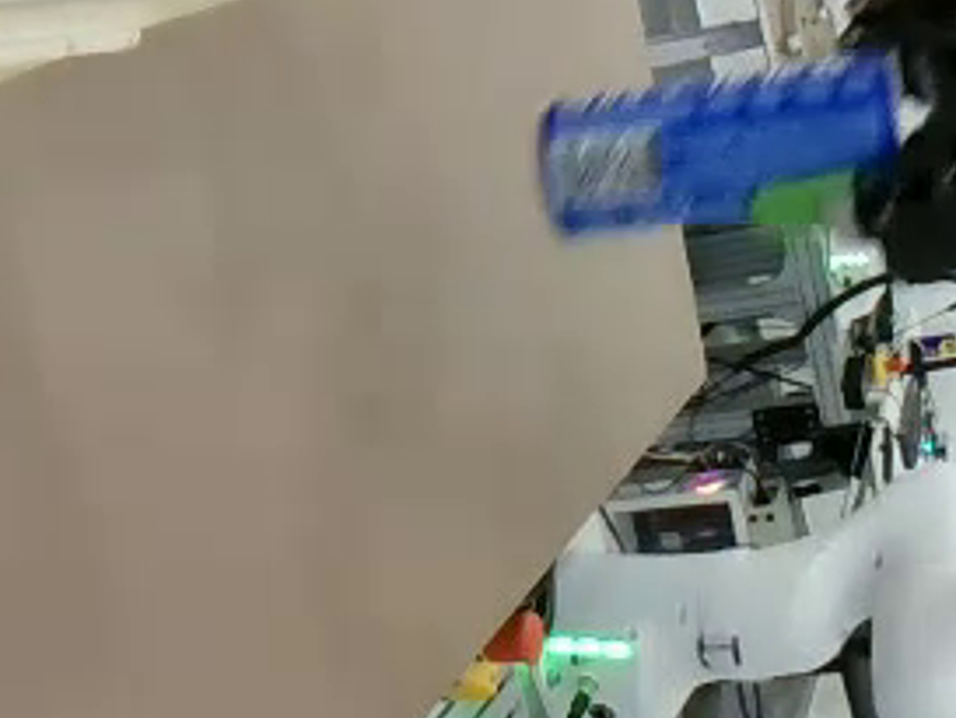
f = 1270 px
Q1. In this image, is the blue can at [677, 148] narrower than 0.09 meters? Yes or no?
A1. Yes

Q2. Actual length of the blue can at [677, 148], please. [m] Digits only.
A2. 0.133

